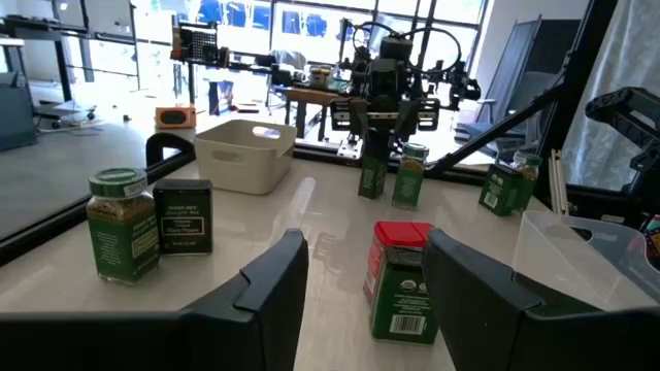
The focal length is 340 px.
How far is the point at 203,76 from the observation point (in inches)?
139.67

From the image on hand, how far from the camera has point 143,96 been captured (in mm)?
4094

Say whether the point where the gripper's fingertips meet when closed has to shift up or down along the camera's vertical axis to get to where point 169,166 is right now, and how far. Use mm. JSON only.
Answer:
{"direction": "up", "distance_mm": 67}

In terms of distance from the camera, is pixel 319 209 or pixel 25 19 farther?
pixel 25 19

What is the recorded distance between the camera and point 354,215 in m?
0.61

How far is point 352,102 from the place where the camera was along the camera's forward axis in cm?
54.7

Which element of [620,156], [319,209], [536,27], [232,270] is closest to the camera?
[232,270]

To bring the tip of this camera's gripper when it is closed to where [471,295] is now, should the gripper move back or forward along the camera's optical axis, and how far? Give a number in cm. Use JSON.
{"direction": "back", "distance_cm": 3.6}

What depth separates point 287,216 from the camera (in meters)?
0.58

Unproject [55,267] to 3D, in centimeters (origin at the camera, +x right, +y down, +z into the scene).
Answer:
(-31.7, 8.9, 37.7)

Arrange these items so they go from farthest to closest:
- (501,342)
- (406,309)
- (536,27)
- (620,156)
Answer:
(536,27) → (620,156) → (406,309) → (501,342)

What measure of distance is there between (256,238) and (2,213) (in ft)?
7.90

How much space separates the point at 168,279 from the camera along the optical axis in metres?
0.39

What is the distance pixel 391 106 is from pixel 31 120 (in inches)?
155.01

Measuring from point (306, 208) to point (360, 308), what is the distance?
267mm

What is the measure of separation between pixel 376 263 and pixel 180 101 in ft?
13.27

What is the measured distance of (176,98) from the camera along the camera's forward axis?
3880 millimetres

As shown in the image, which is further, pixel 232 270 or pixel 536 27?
pixel 536 27

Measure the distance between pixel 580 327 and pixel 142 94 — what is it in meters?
4.86

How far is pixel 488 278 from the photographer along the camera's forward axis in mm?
70

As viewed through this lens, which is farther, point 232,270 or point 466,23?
point 466,23

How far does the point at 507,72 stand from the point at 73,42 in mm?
4978

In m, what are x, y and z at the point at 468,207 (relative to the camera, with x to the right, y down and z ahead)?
(0.290, 0.039, 0.713)

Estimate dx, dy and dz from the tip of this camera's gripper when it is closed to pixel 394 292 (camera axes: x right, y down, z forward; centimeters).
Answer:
(4.7, 7.6, 20.0)

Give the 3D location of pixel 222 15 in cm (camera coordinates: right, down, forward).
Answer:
(-122.4, -191.4, 365.5)

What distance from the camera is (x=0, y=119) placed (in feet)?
9.29

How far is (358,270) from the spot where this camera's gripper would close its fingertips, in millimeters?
355
